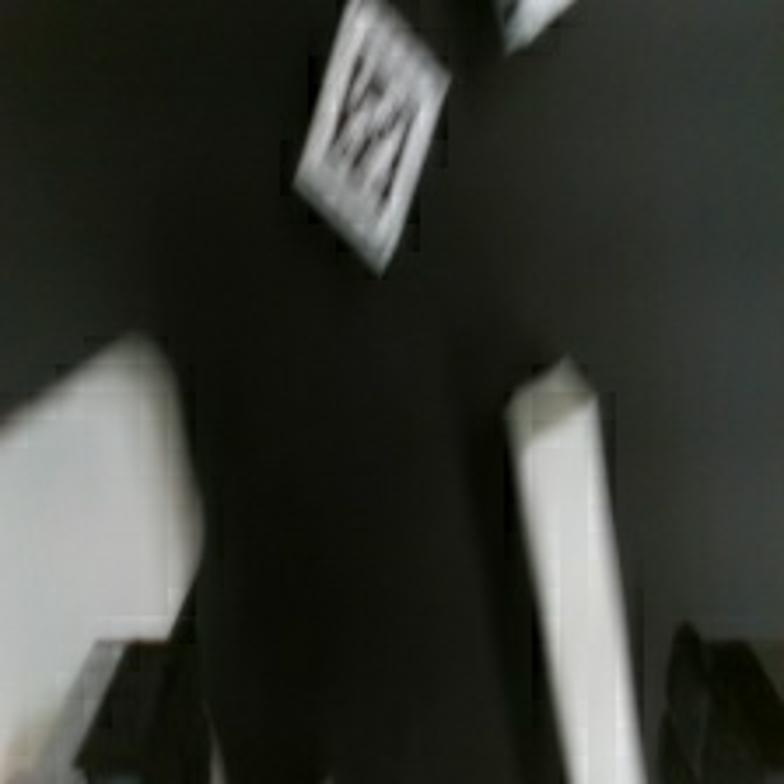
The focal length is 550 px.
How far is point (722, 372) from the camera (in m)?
0.20
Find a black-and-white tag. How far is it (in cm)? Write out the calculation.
Position in the image: (383, 96)
Edges: (316, 118), (424, 150)
Apparent size = √((424 - 316)² + (150 - 118)²) = 113 px
True size ≈ 3.1 cm
Depth = focal length · true size / apparent size = 550 · 3.1 / 113 = 15.1 cm
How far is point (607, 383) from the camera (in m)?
0.20
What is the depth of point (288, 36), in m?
0.18
